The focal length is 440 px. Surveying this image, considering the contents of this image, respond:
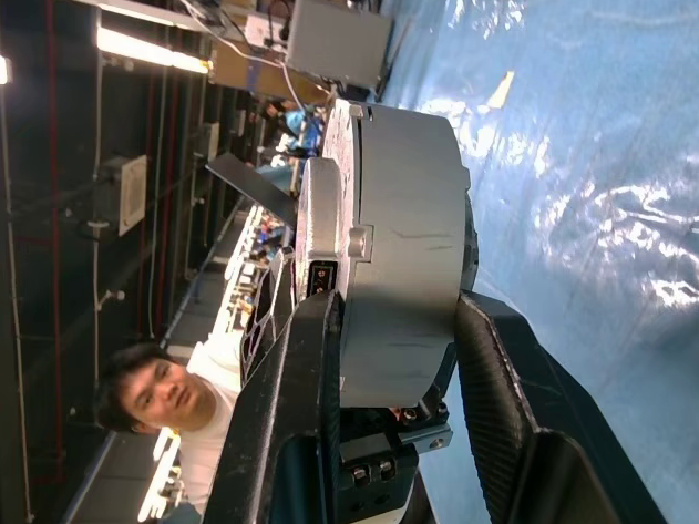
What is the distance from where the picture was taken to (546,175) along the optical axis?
0.796 ft

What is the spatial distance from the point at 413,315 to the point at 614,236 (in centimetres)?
13.6

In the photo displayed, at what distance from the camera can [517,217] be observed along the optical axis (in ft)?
0.86

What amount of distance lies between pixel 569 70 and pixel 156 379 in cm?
109.9

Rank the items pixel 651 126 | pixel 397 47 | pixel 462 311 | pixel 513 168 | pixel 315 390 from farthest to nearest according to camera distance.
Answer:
pixel 397 47 > pixel 513 168 > pixel 651 126 > pixel 462 311 > pixel 315 390

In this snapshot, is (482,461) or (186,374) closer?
(482,461)

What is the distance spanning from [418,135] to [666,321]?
12.1 cm

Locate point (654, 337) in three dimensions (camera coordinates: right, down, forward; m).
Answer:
(0.110, 0.027, 0.158)

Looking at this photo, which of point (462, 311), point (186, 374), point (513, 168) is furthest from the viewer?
point (186, 374)

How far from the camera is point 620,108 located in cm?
19.7

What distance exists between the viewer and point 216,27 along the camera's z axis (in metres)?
1.09

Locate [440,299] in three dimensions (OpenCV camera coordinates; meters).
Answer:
(0.019, 0.008, 0.093)

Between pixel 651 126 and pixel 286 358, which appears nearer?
pixel 286 358

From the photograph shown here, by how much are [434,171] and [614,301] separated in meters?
0.13

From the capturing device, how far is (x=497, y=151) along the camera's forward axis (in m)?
0.30

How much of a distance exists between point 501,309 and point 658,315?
0.11 metres

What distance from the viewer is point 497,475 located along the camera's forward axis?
6.8cm

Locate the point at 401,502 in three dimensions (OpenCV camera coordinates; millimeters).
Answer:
(19, 86, 155)

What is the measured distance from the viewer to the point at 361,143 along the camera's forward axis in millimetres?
97

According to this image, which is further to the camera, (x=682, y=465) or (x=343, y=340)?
(x=682, y=465)

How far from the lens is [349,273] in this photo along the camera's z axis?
0.09 meters

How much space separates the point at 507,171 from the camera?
0.937ft

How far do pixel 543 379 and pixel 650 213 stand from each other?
140mm
